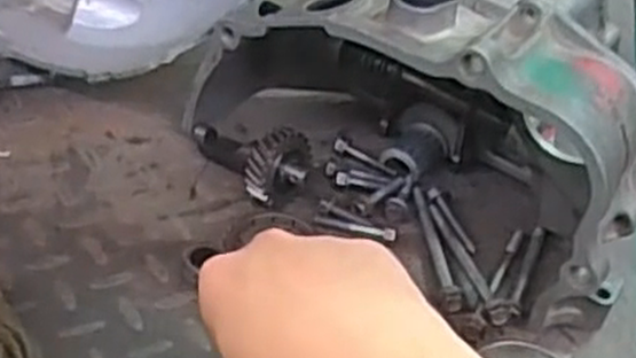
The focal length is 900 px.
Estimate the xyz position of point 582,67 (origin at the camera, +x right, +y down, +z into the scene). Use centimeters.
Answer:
(14.2, -6.0, 49.0)

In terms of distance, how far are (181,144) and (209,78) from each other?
6.3 centimetres

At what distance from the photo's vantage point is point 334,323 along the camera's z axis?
0.977 feet

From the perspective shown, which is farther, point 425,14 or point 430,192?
point 430,192

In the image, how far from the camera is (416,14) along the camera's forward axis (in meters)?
0.488

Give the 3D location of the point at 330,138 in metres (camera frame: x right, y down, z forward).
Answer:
(0.009, -0.029, 0.637)

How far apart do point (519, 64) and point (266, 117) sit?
23.1 centimetres

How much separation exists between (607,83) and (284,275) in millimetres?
245

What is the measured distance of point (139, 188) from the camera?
57.7cm

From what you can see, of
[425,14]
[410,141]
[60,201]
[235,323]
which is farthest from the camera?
[410,141]

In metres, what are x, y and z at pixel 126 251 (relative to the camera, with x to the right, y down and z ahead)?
(-0.114, 0.044, 0.533)

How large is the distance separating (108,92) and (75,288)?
0.192m

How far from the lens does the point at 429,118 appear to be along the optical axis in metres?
0.628

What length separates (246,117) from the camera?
0.650m

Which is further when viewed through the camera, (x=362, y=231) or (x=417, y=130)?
(x=417, y=130)

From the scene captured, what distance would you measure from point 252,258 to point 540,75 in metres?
0.206

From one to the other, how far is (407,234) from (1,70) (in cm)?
29.7

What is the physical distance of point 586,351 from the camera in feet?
1.733

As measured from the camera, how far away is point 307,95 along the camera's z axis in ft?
2.209

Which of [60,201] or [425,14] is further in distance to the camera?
[60,201]

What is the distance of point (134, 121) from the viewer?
63.3cm

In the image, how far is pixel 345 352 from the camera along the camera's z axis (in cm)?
29.1

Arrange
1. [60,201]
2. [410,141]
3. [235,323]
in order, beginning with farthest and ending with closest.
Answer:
[410,141], [60,201], [235,323]
